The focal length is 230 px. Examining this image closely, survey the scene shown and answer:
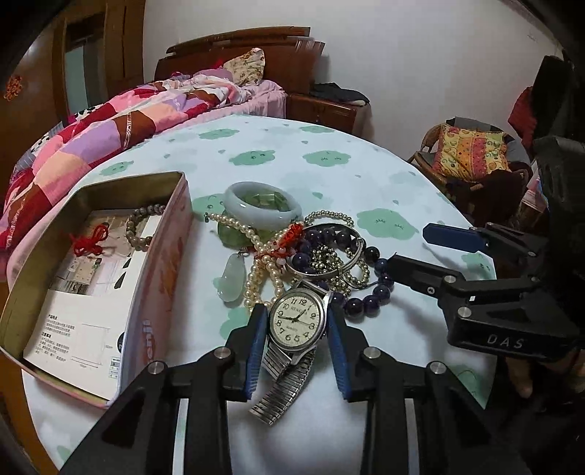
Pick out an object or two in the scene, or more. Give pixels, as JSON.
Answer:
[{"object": "jade bangle", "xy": [261, 210]}, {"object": "dark bead bracelet", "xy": [369, 299]}, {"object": "silver bangle", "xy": [329, 270]}, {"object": "red knot", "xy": [90, 241]}, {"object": "pearl necklace", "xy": [256, 277]}, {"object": "grey bead bracelet", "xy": [141, 227]}]

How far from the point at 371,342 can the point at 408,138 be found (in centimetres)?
191.2

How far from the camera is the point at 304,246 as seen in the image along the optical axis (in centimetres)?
17.2

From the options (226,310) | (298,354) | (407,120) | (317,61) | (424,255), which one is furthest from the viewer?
(407,120)

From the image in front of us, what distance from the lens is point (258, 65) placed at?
1268mm

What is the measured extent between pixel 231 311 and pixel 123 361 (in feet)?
0.278

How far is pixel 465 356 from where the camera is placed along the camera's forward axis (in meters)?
0.120

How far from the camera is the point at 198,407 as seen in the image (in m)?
0.050

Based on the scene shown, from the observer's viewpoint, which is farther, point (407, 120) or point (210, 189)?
point (407, 120)

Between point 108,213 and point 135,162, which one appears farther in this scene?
point 135,162

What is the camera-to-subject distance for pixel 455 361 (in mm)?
118

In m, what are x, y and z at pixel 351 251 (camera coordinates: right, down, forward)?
(0.049, -0.001, 0.190)

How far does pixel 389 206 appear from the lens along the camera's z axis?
239 millimetres

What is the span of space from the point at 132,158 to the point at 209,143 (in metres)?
0.142

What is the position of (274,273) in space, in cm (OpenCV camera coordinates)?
(-1.4, 1.5, 15.5)

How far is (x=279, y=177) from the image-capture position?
0.264 m

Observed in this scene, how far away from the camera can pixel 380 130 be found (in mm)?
1577

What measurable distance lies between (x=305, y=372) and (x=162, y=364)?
7.7cm
